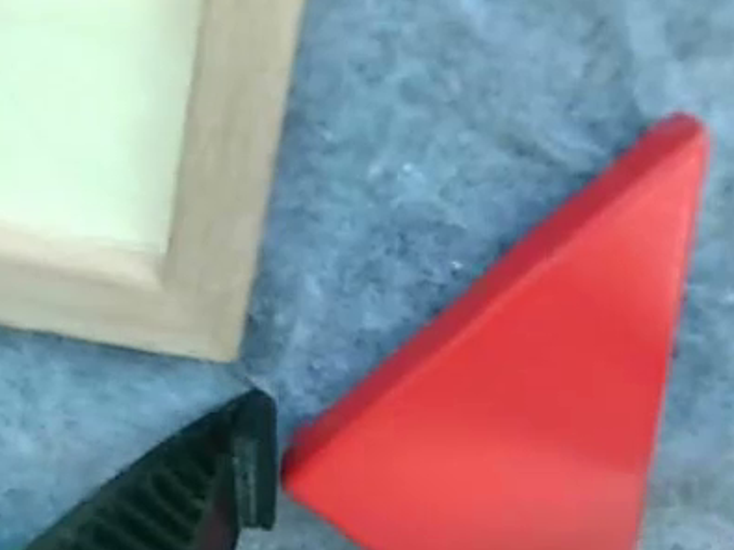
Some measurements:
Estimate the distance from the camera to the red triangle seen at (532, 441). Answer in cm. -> 10.7
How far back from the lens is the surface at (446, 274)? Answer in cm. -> 10.6
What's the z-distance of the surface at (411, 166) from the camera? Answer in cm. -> 10.0
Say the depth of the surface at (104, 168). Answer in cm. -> 9.6
